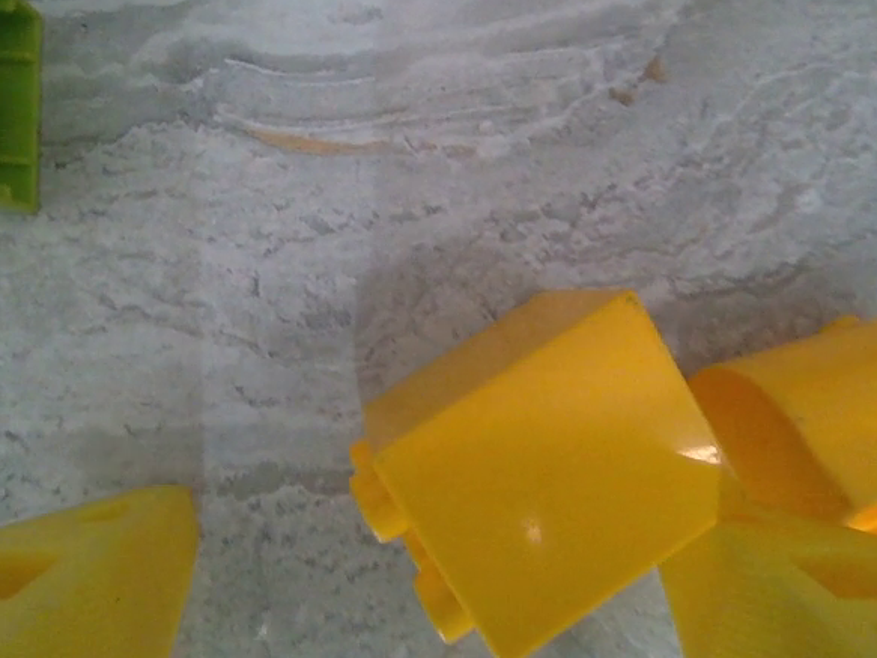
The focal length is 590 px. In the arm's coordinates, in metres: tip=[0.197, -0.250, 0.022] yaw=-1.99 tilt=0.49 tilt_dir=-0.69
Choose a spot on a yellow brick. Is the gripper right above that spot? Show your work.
Yellow brick: pixel (545, 493)
Where the gripper would land: (424, 519)
Offset right in the image ≈ 0.010 m
Offset up in the image ≈ 0.011 m
Image right, in the arm's axes = (cos(yaw), sin(yaw)) = (cos(-1.99), sin(-1.99)) = (-0.407, -0.913)
Image up, in the arm's axes = (-sin(yaw), cos(yaw)) = (0.913, -0.407)
Move = offset right * image right + offset up * image up = 0.010 * (-0.407, -0.913) + 0.011 * (0.913, -0.407) = (0.006, -0.014) m
Target = tip + move = (0.197, -0.250) + (0.006, -0.014) = (0.203, -0.264) m
Length of the move = sqrt(0.006^2 + (-0.014)^2) = 0.015 m
Lined up (within 0.02 m)? 0.015 < 0.02, so yes
